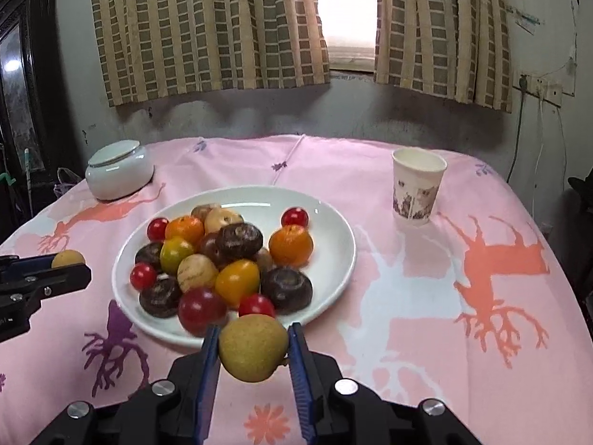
- To set a sponge in the opposite half of the image from the dark round fruit at pixel [160, 300], should the robot put it in the left or right half?
- Right
- If the white jar at pixel [120, 169] and the dark round fruit at pixel [160, 300] were moved into a crowded drawer, which would need the smaller clear patch, the dark round fruit at pixel [160, 300] or the white jar at pixel [120, 169]?
- The dark round fruit
- Is it false that the paper cup at pixel [419, 169] is smaller than the yellow fruit at pixel [253, 343] in real life?
- Yes
- Does a band rising from the image's bottom edge touch the paper cup at pixel [419, 169] before it touches the yellow fruit at pixel [253, 343]?
- No
- For someone opposite the camera, to bring the paper cup at pixel [419, 169] closer to the yellow fruit at pixel [253, 343], should I say move it to your left or right?
- Right
- Is the claim 'the yellow fruit at pixel [253, 343] is nearer the camera than the dark round fruit at pixel [160, 300]' false?
- No
